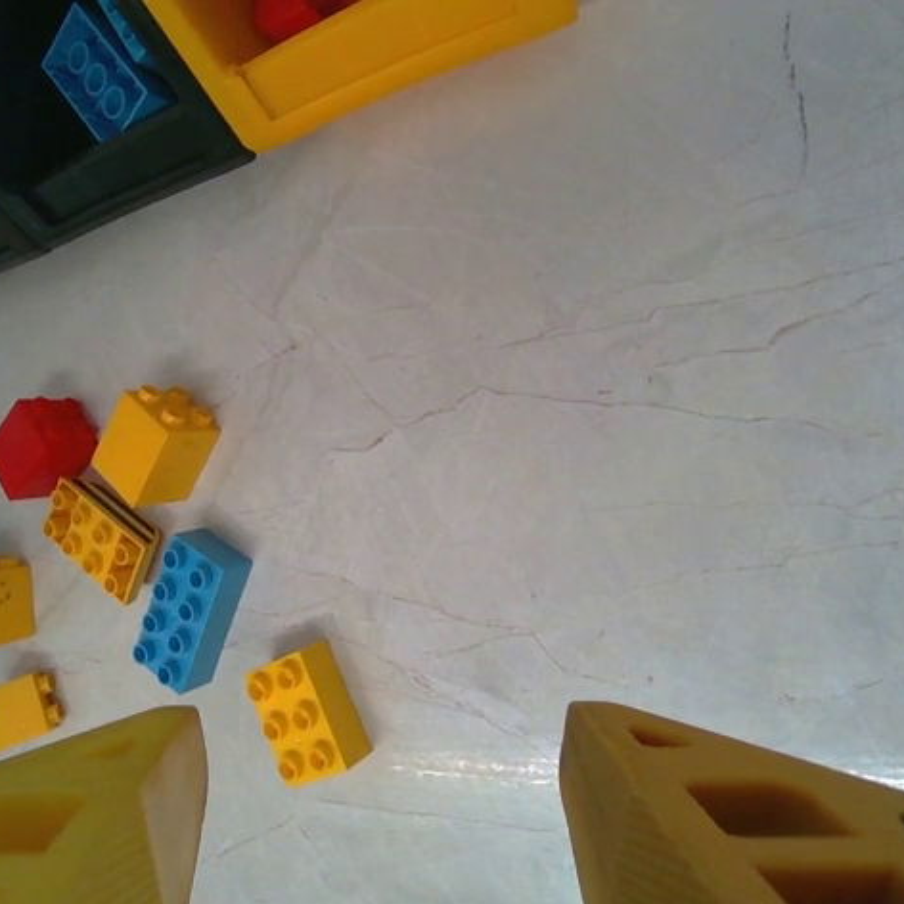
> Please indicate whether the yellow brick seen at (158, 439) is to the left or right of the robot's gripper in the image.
Left.
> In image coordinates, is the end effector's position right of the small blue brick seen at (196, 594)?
Yes.
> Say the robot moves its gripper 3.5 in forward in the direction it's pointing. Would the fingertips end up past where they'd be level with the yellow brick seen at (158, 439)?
No.
